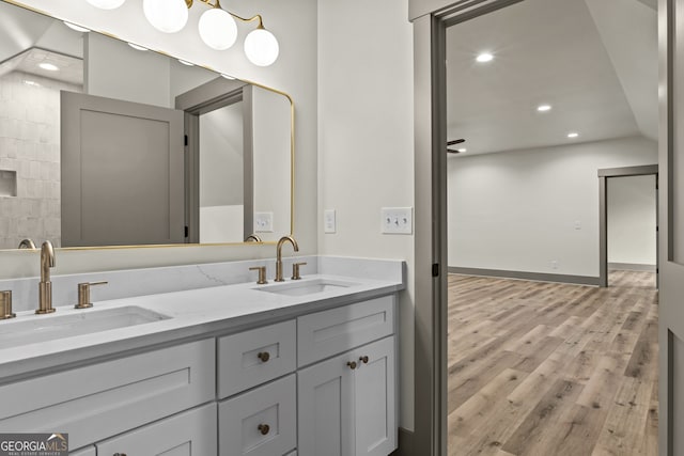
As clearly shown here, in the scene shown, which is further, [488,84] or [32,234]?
[488,84]

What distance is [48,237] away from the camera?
4.20 ft

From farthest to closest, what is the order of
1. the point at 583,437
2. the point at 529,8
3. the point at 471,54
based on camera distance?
the point at 471,54, the point at 529,8, the point at 583,437

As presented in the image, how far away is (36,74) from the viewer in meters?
1.26

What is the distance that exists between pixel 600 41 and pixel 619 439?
9.21ft

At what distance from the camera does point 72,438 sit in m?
0.82

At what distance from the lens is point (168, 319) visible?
109 cm

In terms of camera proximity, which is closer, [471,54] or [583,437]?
[583,437]

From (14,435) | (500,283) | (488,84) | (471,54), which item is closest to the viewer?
(14,435)

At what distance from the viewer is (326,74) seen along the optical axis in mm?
2117

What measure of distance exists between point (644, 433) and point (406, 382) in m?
1.34

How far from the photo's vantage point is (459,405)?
234 centimetres

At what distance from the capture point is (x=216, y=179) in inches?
69.4

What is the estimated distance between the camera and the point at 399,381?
1772mm

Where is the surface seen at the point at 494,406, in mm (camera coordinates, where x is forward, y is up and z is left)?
(2312, -1050, -896)

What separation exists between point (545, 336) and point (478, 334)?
63 cm

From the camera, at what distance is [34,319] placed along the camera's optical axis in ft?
3.61

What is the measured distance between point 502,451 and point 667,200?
153 cm

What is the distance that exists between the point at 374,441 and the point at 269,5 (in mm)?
2054

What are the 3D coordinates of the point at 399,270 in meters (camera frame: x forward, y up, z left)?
(1.77, -0.19, -0.26)

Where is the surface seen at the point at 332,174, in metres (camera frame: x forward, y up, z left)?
(2.08, 0.28, 0.05)

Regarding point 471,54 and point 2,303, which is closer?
point 2,303

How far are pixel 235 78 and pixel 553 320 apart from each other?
4.18 m
